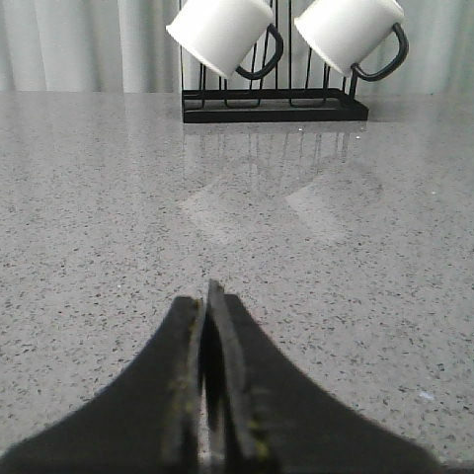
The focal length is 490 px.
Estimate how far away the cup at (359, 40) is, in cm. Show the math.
Real size: about 11.0 cm
Opposite edges: (306, 40), (407, 40)
Size in pixels = 407 - 306 = 101 px
Distance = focal length * real size / size in pixels = 490 * 11.0 / 101 = 53.4 cm
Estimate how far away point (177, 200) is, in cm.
38.0
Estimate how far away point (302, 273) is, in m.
0.286
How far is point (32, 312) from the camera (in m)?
0.251
